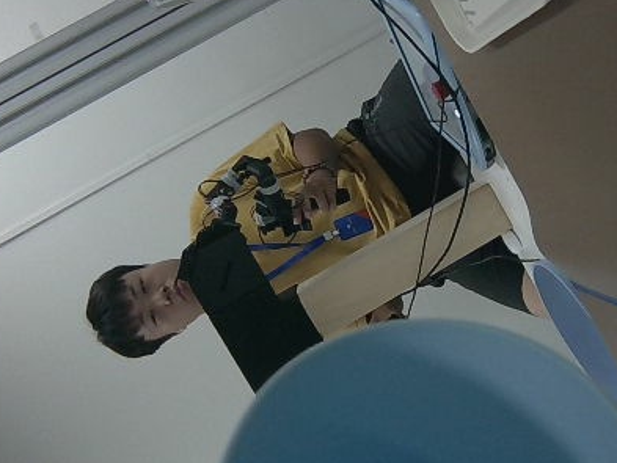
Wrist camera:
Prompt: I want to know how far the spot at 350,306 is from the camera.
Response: About 128.8 cm.

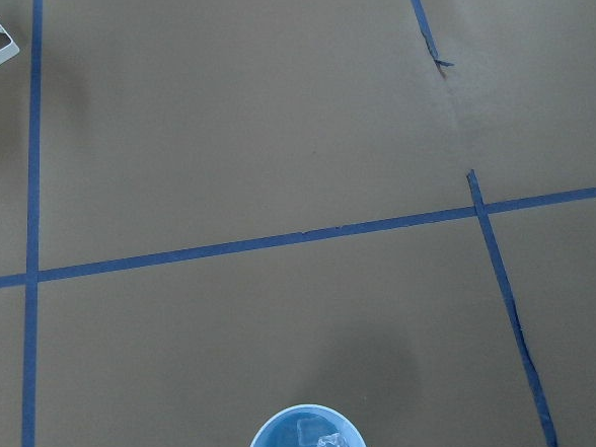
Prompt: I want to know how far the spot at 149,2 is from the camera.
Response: About 50.0 cm.

